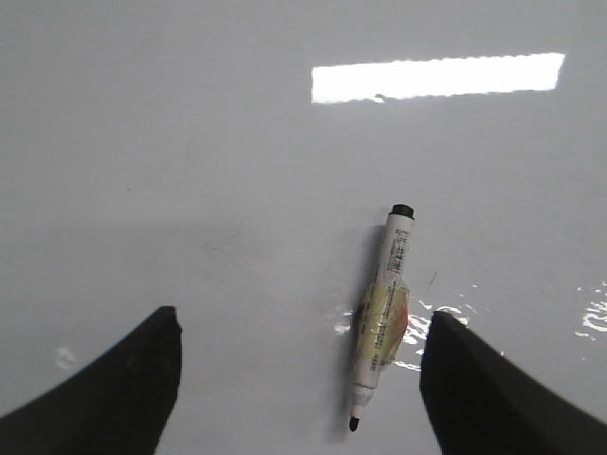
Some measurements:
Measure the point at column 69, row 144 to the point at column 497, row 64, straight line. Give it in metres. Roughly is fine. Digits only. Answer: 0.28
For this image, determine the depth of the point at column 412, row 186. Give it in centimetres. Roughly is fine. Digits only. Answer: 30
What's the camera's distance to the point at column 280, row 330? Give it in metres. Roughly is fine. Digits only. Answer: 0.28
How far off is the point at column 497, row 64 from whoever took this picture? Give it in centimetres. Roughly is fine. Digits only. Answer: 31
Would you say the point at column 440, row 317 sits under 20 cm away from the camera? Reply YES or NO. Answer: YES
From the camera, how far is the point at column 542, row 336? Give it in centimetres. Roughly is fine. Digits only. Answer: 29
